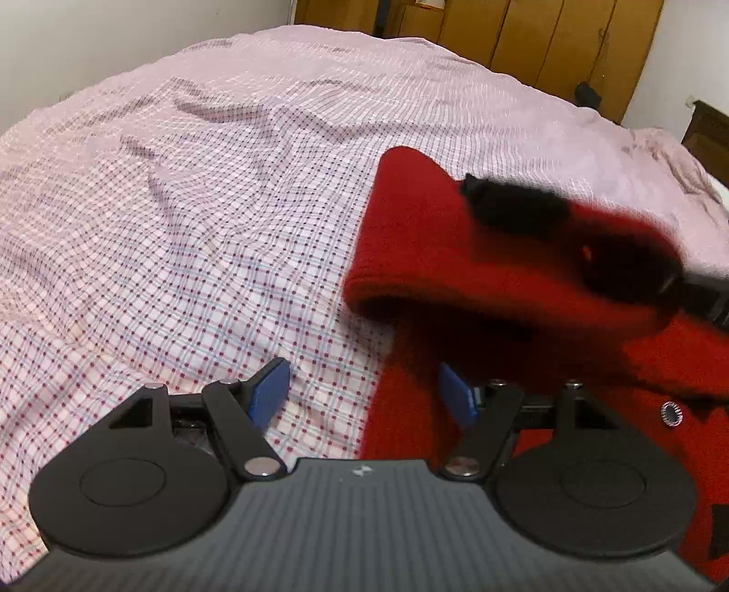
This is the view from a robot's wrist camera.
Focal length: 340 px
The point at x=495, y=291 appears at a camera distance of 5 inches.
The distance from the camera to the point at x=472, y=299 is 5 inches.
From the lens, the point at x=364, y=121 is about 14 inches away.
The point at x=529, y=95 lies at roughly 33 inches from the camera.
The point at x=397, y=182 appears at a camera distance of 8 inches.
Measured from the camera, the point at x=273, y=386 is 5 inches away.
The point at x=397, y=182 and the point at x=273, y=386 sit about 6 inches from each other.
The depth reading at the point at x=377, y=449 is 5 inches.
